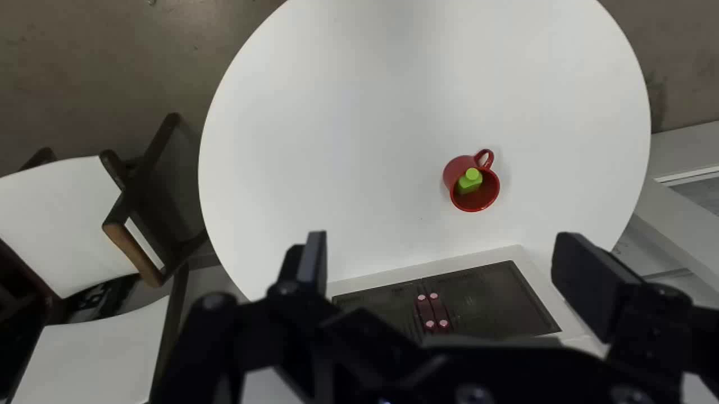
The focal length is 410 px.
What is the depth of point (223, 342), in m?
0.094
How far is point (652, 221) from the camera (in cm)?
115.7
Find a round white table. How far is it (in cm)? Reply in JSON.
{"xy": [337, 141], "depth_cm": 78.2}
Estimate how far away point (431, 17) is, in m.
0.694
